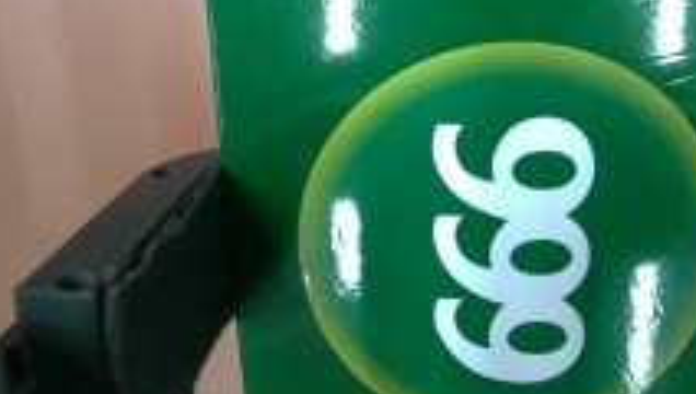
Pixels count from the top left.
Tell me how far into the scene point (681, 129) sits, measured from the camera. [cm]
8.1 centimeters from the camera.
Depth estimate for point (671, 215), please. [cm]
It's about 8.4 centimeters away.
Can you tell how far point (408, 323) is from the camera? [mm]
Close to 93 millimeters.
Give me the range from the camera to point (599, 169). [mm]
Its depth is about 83 millimeters.
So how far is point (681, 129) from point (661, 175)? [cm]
0.6 centimeters or so.
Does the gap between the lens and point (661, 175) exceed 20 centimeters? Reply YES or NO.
NO
